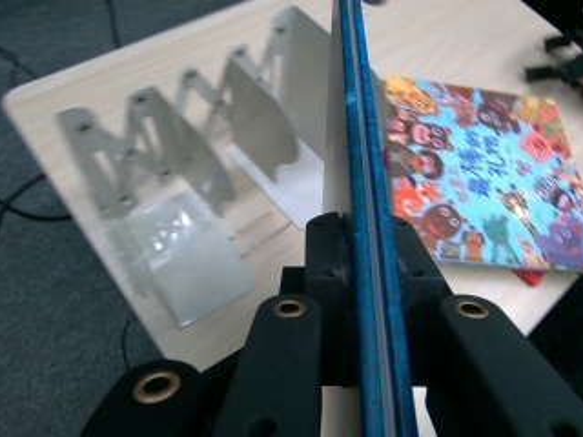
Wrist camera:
distance from the surface at 296,64 to the surface at 503,75 is roughly 15.1 inches
The camera's distance to the surface at 303,173 comes out to 19.1 inches.
In this image, the depth of the surface at 259,166 is roughly 18.7 inches.
Measured from the camera, the surface at 255,408 is 2.0 inches away.
Relative to the camera, the surface at 576,301 sits at a depth of 21.1 inches.
Of the pair the surface at 296,64 and the surface at 503,75, the one farther out is the surface at 503,75.
Relative to the camera, the surface at 59,146 sits at a depth of 18.5 inches.
